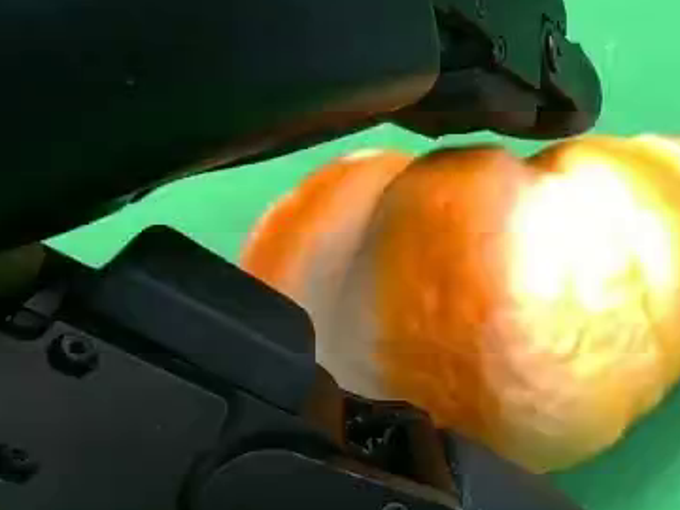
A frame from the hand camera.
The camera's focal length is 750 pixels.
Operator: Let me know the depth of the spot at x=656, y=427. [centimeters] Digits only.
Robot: 13.1
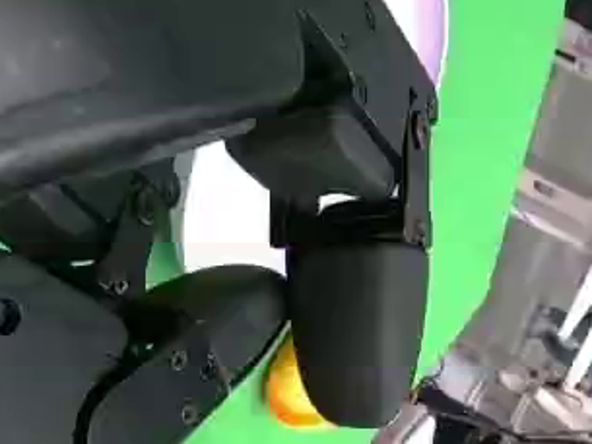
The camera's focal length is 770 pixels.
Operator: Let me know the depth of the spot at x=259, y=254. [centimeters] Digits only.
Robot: 40.3
